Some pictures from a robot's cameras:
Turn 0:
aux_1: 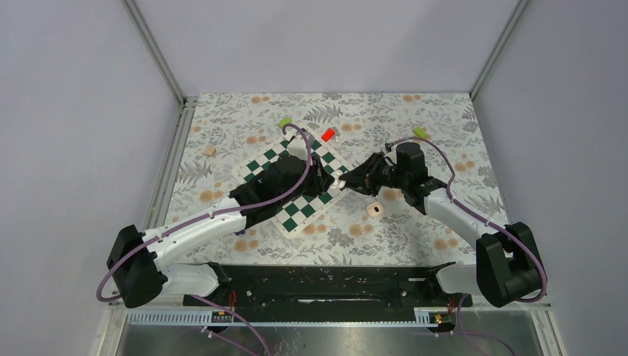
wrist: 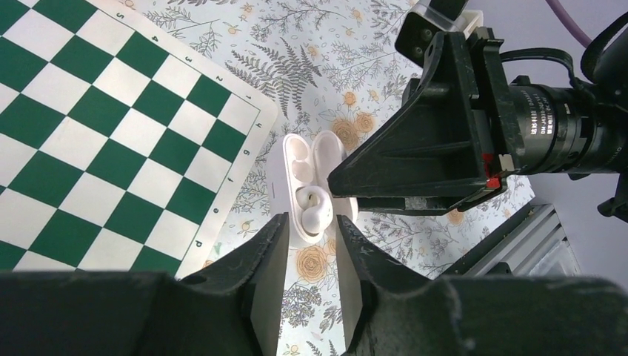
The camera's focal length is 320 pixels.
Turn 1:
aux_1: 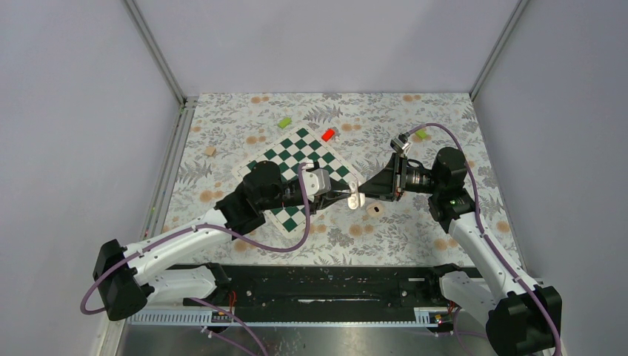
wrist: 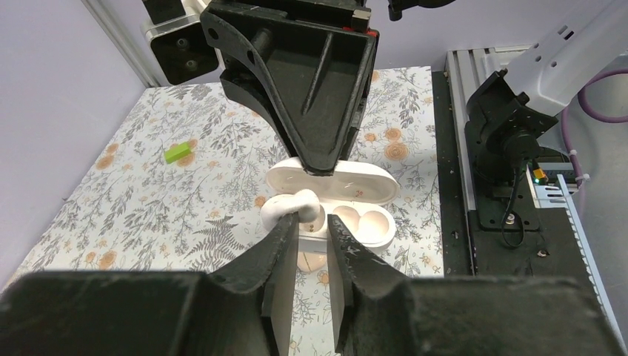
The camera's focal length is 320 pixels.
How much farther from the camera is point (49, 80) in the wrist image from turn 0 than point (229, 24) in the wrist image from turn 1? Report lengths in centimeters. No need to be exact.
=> 11 centimeters
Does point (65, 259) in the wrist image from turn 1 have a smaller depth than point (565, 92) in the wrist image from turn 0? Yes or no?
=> No
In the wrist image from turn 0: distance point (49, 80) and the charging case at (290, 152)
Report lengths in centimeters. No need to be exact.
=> 25 centimeters
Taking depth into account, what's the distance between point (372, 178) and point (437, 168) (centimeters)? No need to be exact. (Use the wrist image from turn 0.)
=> 4 centimeters
